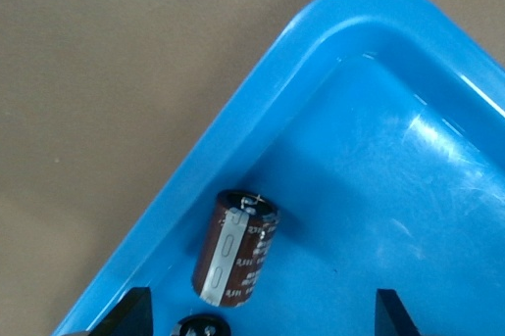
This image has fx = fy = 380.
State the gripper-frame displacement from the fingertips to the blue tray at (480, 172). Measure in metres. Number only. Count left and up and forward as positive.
(-0.098, 0.058, 0.013)
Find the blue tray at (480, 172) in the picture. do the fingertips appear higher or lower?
lower
